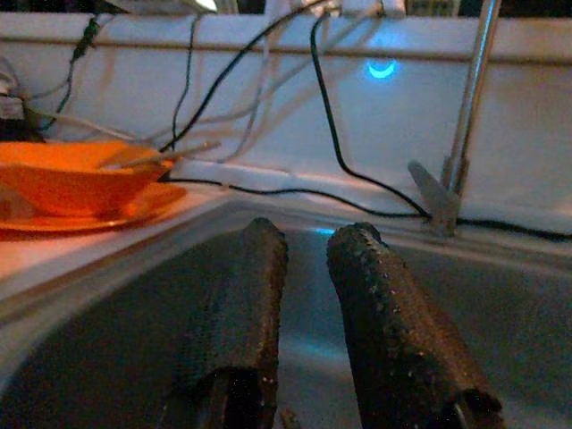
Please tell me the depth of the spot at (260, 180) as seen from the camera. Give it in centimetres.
50.4 centimeters.

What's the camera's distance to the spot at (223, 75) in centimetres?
42.8 centimeters.

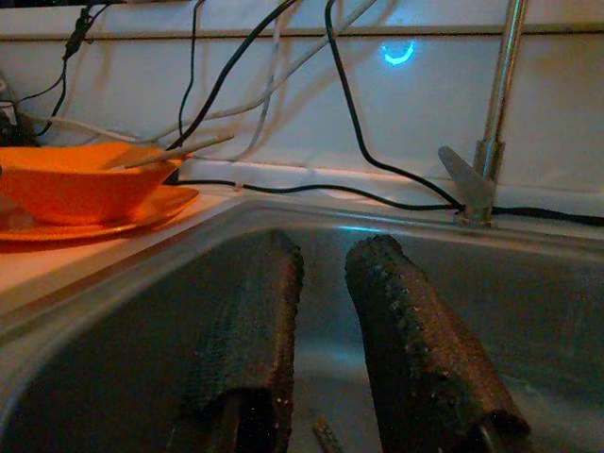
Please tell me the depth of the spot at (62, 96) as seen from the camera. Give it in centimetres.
58.7 centimeters.

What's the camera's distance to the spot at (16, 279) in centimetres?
24.2 centimeters.

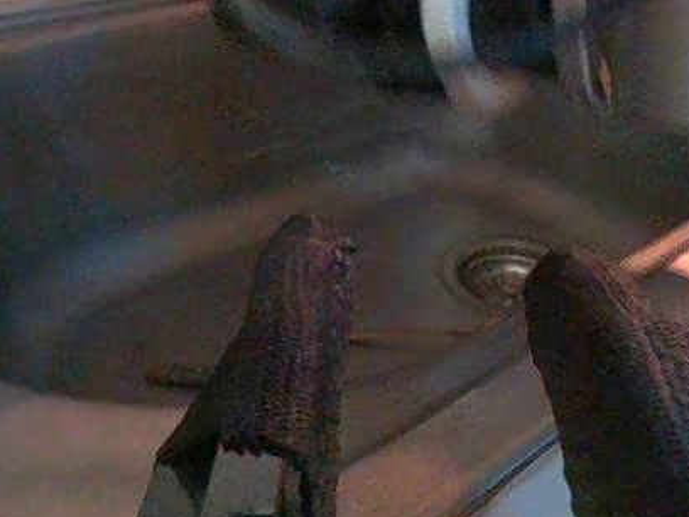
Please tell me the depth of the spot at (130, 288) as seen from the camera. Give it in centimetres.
46.0 centimeters.

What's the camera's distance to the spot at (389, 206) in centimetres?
56.7 centimeters.

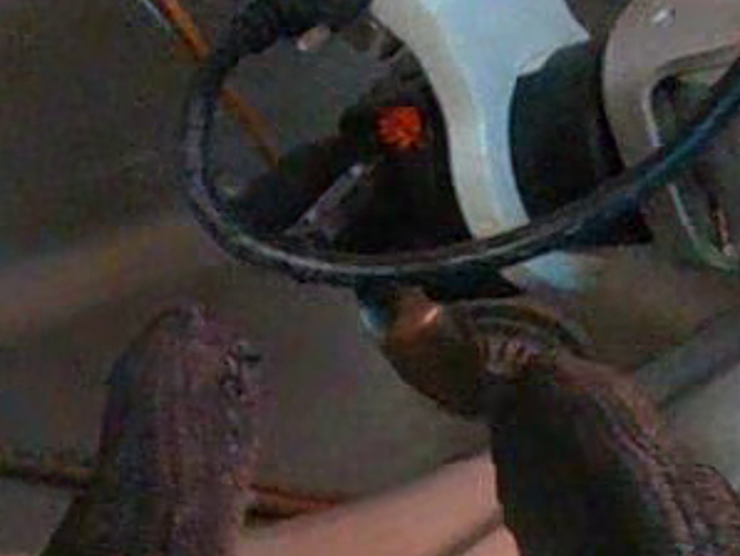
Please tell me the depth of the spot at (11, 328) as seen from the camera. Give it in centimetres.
45.0 centimeters.

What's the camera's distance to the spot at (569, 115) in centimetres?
22.3 centimeters.

